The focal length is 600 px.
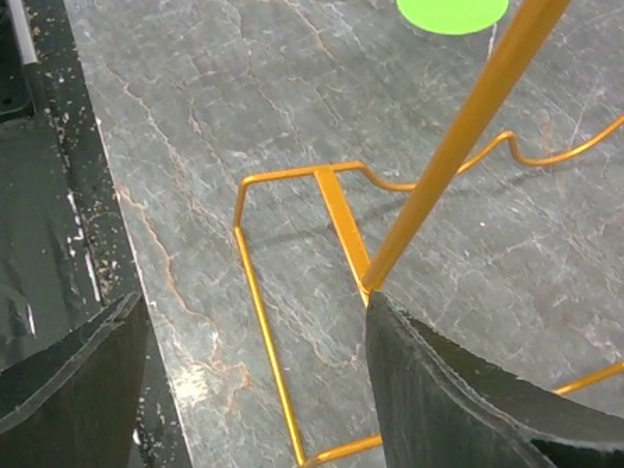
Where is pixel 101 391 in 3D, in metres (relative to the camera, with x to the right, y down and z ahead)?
(-0.037, 0.028, 0.104)

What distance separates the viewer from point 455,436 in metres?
0.083

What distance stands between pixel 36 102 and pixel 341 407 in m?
0.288

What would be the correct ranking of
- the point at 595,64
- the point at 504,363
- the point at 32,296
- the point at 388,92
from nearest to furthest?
the point at 32,296
the point at 504,363
the point at 388,92
the point at 595,64

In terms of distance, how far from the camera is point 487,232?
39.9 cm

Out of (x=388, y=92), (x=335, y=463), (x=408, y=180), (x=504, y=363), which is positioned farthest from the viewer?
(x=388, y=92)

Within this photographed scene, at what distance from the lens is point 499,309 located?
371 millimetres

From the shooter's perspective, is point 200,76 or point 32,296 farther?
point 200,76

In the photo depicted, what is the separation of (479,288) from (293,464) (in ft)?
0.510

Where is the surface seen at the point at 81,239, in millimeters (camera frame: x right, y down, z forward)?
(-140, 3, 356)

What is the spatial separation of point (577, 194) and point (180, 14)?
32.2 cm

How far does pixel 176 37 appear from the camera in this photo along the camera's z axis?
0.454m

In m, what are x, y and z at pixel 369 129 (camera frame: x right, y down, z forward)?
(0.040, -0.074, 0.431)

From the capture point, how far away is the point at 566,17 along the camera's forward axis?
525 mm

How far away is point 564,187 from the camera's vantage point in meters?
0.427

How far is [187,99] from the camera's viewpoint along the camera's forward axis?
16.69 inches

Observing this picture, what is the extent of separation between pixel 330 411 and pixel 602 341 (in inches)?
6.71

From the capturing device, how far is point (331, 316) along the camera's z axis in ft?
1.158

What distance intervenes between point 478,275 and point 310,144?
0.140 meters

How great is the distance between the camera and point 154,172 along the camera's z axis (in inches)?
15.29

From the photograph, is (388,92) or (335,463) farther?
(388,92)

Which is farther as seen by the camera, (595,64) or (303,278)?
(595,64)

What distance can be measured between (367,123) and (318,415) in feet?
0.691
